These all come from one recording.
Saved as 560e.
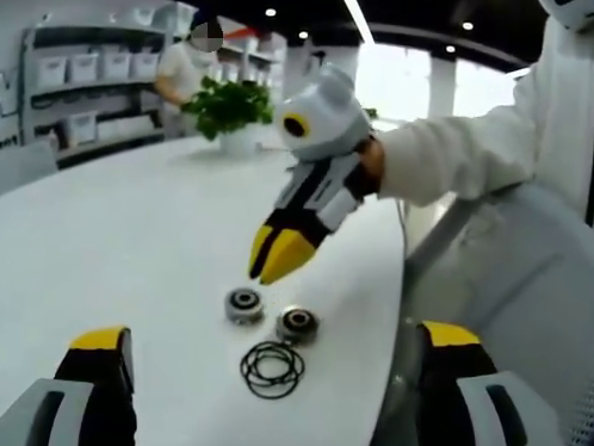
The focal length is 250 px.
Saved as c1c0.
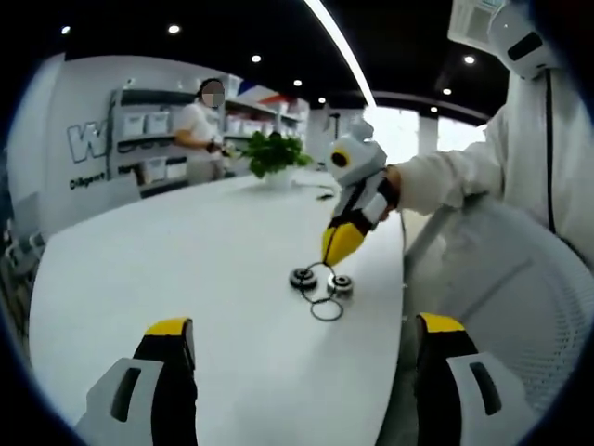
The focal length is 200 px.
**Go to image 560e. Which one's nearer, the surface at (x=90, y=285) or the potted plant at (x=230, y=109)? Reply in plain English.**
Checking the surface at (x=90, y=285) against the potted plant at (x=230, y=109), the one with less depth is the surface at (x=90, y=285).

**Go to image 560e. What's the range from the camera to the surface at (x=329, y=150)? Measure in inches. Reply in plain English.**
The surface at (x=329, y=150) appears at a camera distance of 9.0 in.

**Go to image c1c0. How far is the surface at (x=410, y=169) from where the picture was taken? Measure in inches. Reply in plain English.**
The surface at (x=410, y=169) lies at roughly 9.9 in from the camera.

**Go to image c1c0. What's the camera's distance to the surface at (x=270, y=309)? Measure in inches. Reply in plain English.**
By my estimate, the surface at (x=270, y=309) is 9.7 in from the camera.

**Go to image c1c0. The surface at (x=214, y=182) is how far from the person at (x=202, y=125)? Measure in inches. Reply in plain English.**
A string stretched from the person at (x=202, y=125) to the surface at (x=214, y=182) would measure 20.2 in.

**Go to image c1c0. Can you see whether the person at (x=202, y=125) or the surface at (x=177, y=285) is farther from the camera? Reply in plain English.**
Looking at the person at (x=202, y=125) and the surface at (x=177, y=285), the one further back is the person at (x=202, y=125).

